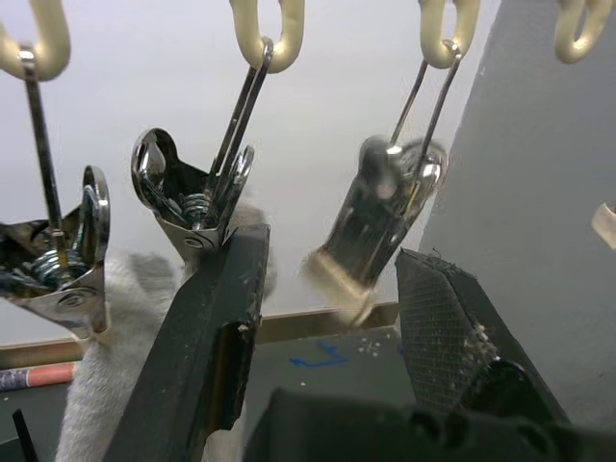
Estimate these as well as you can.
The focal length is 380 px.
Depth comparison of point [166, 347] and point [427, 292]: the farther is point [427, 292].
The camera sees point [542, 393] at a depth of six centimetres.
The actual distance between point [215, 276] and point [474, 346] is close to five centimetres.
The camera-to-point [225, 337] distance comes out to six centimetres.
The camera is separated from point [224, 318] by seven centimetres.
